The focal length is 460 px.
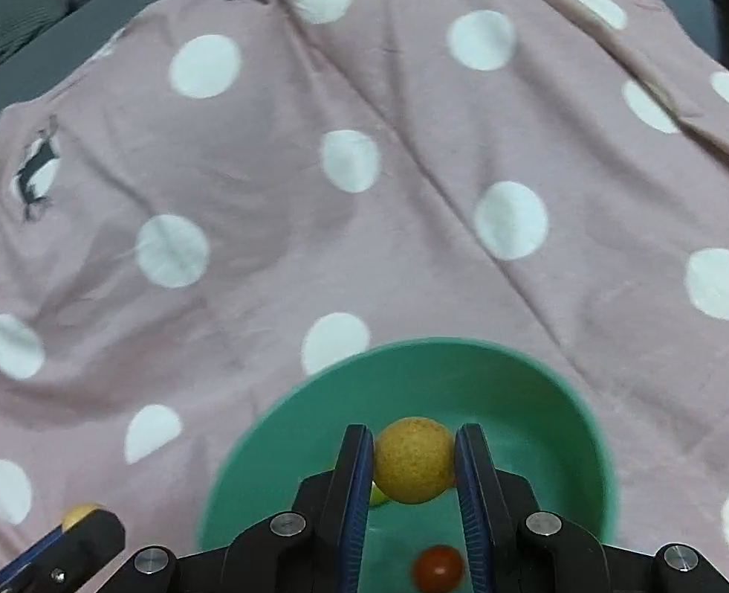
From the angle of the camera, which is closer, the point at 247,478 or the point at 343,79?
the point at 247,478

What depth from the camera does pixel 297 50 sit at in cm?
43.8

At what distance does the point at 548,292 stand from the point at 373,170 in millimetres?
212

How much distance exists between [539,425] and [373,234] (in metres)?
0.269

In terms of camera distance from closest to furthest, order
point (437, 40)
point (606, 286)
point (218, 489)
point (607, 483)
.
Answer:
1. point (607, 483)
2. point (218, 489)
3. point (606, 286)
4. point (437, 40)

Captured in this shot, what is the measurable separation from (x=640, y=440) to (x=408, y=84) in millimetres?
369

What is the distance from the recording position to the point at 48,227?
1.178 feet

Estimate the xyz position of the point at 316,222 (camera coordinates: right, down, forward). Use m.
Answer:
(-0.047, -0.072, 0.446)

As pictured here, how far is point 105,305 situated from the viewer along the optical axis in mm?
384

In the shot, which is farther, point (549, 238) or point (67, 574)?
point (549, 238)

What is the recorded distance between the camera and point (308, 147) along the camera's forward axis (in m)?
0.428

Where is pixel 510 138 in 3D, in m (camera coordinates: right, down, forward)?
(0.130, -0.145, 0.384)

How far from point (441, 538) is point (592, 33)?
18.30 inches

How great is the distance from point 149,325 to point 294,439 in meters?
0.217

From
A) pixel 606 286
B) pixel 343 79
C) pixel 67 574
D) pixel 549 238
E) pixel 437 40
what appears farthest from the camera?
pixel 343 79

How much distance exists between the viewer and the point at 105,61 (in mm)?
385

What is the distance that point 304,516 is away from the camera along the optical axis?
0.080 meters

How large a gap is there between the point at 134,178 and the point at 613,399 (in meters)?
0.430

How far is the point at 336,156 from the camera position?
17.42 inches

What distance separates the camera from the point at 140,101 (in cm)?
36.6

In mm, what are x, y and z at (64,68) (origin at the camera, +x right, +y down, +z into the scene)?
(-395, -294, 445)

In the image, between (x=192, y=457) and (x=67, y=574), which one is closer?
(x=67, y=574)

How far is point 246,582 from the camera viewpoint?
2.44 inches
